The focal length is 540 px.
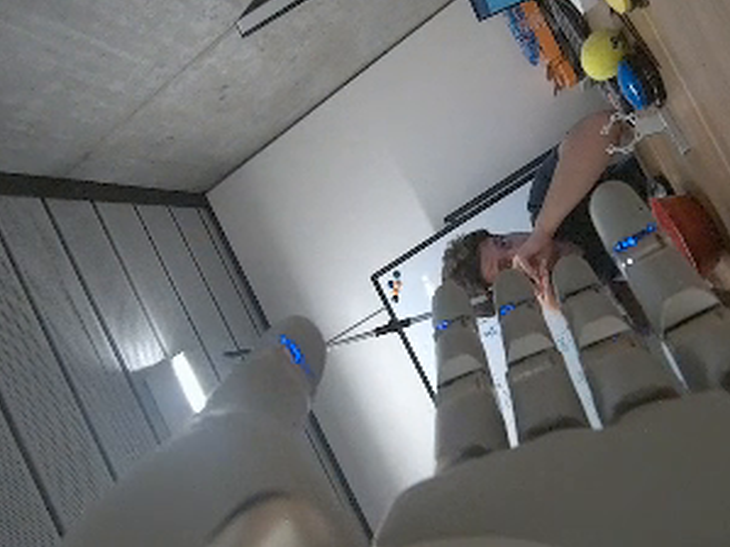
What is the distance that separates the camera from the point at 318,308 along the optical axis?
254.4cm

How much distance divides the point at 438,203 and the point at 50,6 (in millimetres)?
1444

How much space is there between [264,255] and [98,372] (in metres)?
0.997

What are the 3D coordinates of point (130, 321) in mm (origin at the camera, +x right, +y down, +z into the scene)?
(-820, 158, 1991)

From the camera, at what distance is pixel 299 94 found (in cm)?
230.2

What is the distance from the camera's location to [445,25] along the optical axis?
2261 mm

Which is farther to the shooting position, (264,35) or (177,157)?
(177,157)

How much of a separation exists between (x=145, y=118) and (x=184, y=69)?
252 mm

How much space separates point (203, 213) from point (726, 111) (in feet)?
8.264

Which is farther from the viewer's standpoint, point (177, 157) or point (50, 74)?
point (177, 157)

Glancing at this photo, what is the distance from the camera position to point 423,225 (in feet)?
7.645

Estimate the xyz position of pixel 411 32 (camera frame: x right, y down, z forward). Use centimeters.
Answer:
(20.6, -93.4, 231.6)

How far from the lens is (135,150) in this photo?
2083 millimetres

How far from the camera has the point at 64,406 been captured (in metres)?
1.632

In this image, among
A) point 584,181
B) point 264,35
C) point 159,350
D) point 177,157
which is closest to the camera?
point 584,181

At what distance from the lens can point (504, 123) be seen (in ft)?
7.158

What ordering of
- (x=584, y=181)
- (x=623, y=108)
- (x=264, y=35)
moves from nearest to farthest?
(x=623, y=108), (x=584, y=181), (x=264, y=35)

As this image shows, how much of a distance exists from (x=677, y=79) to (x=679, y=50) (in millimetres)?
240

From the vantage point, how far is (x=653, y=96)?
0.722 metres

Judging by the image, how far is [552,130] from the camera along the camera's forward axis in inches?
83.03

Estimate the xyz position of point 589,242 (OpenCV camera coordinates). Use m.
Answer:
(0.514, -0.063, 1.193)

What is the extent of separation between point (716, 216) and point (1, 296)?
5.894 feet

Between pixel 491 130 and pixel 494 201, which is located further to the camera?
pixel 491 130
